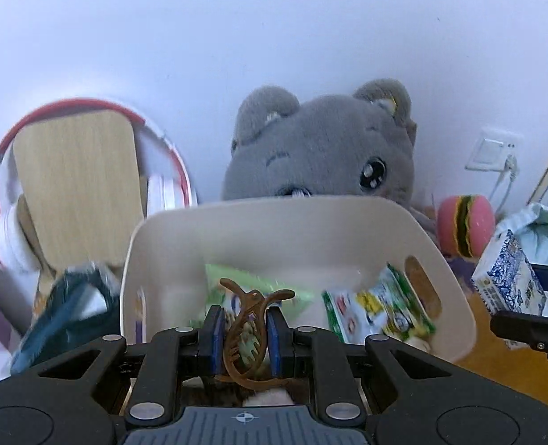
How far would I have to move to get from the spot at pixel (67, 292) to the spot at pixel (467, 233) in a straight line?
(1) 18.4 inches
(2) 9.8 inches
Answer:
(1) 18.4 inches
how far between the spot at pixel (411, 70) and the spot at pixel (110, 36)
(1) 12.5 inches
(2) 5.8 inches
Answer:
(1) 12.5 inches
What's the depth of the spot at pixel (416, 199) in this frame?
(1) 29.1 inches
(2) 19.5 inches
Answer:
(2) 19.5 inches
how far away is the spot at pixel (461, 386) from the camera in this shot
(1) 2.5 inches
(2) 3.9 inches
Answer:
(1) 2.5 inches
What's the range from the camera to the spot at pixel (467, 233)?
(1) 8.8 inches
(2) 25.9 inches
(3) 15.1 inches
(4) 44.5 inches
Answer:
(3) 15.1 inches
